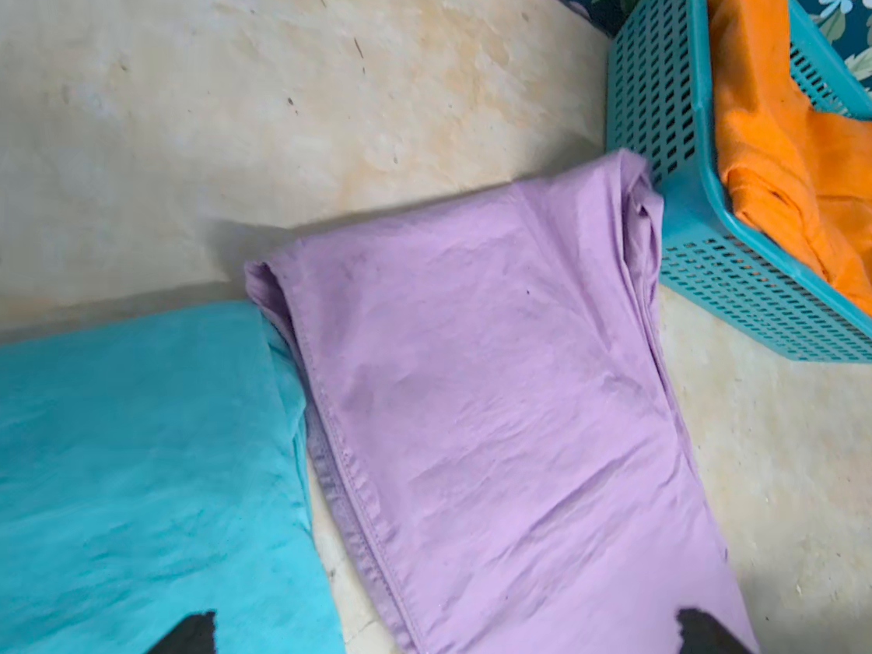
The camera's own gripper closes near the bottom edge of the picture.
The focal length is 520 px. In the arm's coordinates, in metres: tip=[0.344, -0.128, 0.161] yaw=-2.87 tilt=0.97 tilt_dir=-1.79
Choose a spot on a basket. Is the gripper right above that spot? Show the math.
Basket: at (727, 267)
Where the gripper would land: (276, 588)
Error right in the image ≈ 0.267 m
Error up in the image ≈ 0.177 m
Image right, in the arm's axes = (cos(yaw), sin(yaw)) = (cos(-2.87), sin(-2.87)) = (-0.963, -0.268)
Image up, in the arm's axes = (-sin(yaw), cos(yaw)) = (0.268, -0.963)
Move = error right * image right + error up * image up = 0.267 * (-0.963, -0.268) + 0.177 * (0.268, -0.963) = (-0.210, -0.242) m
New position = tip + move = (0.344, -0.128) + (-0.210, -0.242) = (0.134, -0.370) m
Length of the move = sqrt((-0.210)^2 + (-0.242)^2) = 0.320 m
Lined up (within 0.02 m)? 0.320 >= 0.02, so no
